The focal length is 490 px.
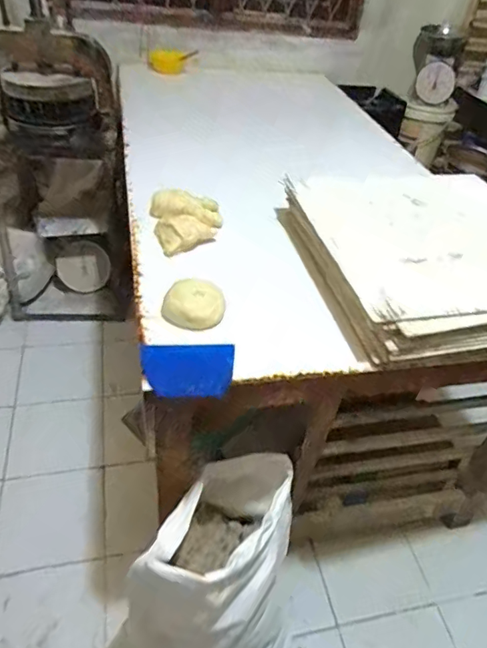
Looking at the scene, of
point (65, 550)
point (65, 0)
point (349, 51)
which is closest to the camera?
point (65, 550)

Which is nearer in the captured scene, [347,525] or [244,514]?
[244,514]

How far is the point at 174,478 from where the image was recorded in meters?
1.021

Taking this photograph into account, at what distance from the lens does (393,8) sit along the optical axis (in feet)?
7.521

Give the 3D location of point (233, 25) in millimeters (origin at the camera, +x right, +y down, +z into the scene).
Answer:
(-45, -1385, 2349)

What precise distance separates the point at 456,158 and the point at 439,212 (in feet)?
4.310

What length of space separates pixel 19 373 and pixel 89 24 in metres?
1.418

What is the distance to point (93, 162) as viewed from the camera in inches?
82.58

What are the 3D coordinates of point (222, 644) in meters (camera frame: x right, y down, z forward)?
(-0.042, 0.639, 0.959)

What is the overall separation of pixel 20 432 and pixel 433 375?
130.9cm

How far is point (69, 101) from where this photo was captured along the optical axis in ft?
6.133

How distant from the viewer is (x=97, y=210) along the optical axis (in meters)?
2.109

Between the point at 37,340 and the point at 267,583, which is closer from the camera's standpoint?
the point at 267,583

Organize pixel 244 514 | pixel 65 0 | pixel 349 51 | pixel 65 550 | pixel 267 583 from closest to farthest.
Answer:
pixel 267 583
pixel 244 514
pixel 65 550
pixel 65 0
pixel 349 51

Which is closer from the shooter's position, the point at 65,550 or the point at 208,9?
the point at 65,550

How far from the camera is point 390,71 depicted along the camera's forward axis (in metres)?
2.409

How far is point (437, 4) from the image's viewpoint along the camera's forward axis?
2277 millimetres

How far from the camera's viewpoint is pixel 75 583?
1283mm

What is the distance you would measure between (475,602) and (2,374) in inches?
68.91

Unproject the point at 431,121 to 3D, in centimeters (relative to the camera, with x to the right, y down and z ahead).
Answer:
(92.4, -99.2, 244.2)

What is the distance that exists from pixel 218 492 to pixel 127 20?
2.031 metres

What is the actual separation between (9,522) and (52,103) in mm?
1449

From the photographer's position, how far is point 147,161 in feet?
4.955
